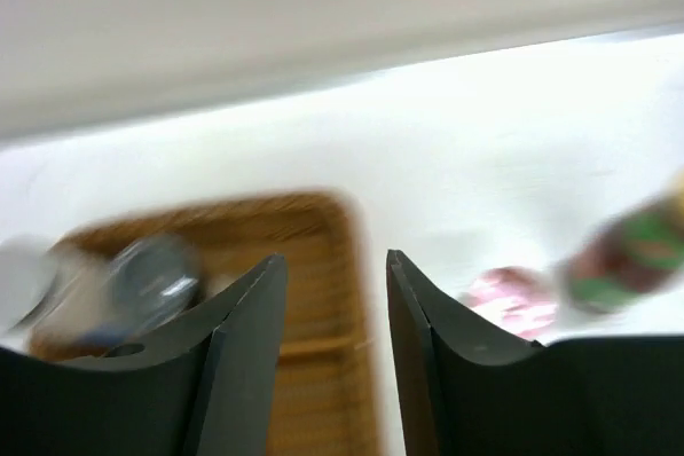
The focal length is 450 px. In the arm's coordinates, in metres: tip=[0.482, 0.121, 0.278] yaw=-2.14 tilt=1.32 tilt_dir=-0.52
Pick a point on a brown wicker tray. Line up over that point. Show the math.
Brown wicker tray: at (323, 418)
Going straight down, the gripper lands at: (406, 354)
Offset right in the image ≈ -0.069 m
Offset up in the image ≈ -0.049 m
Image right, in the arm's axes = (cos(yaw), sin(yaw)) = (cos(-2.14), sin(-2.14)) = (-0.539, -0.842)
Image up, in the arm's axes = (-sin(yaw), cos(yaw)) = (0.842, -0.539)
Move = offset right × image right + offset up × image up = -0.069 × (-0.539, -0.842) + (-0.049) × (0.842, -0.539) = (-0.004, 0.085) m
Target = tip + move = (0.482, 0.121) + (-0.004, 0.085) = (0.478, 0.206) m
Length of the move = √((-0.004)² + 0.085²) = 0.085 m
Lined up to begin with (within 0.02 m)? 0.085 ≥ 0.02, so no
